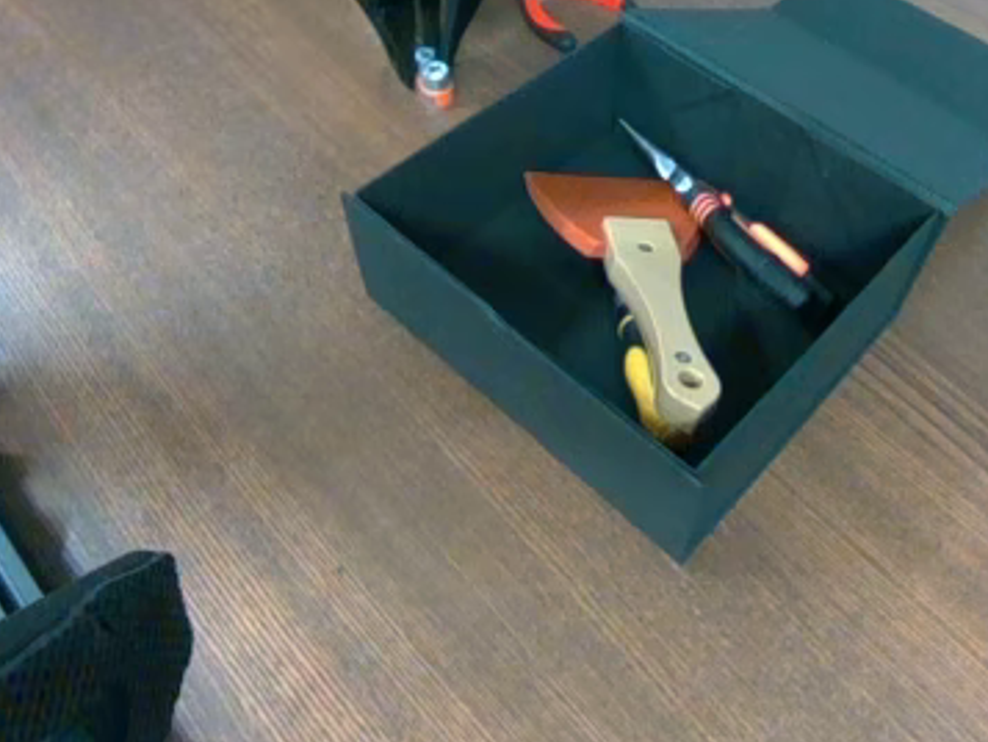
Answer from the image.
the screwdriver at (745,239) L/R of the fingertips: right
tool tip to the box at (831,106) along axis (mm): 386
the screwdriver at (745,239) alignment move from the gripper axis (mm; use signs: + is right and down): (61, 99)
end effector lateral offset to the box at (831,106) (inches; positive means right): 4
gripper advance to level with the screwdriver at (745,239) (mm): 342
